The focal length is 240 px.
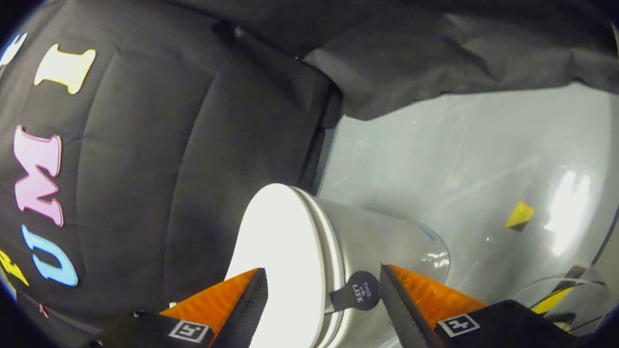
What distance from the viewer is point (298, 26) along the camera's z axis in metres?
0.593

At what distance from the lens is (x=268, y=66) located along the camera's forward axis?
2.397 feet

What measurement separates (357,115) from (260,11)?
0.549 m

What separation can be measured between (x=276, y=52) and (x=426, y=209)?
748 mm

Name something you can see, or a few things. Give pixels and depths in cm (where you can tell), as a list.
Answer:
- glossy grey floor [491, 160]: 39.8 cm
- white toilet [360, 246]

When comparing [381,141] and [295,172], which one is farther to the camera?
[295,172]

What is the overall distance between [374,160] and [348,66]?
40.1 centimetres

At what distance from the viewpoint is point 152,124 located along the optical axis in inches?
21.94

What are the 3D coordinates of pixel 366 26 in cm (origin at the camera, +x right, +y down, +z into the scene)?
(16.3, -50.7, 57.1)

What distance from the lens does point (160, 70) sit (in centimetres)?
51.9

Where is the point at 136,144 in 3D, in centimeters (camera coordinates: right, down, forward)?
(-49.4, -9.6, 54.9)

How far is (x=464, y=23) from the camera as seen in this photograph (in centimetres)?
38.8

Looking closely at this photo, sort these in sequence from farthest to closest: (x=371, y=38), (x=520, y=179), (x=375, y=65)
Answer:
(x=375, y=65), (x=371, y=38), (x=520, y=179)

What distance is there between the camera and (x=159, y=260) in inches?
26.53

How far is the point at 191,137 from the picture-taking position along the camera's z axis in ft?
2.076

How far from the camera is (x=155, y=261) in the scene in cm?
66.6

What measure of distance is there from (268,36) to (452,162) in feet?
2.294

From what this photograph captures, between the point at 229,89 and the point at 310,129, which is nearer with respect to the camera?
the point at 229,89
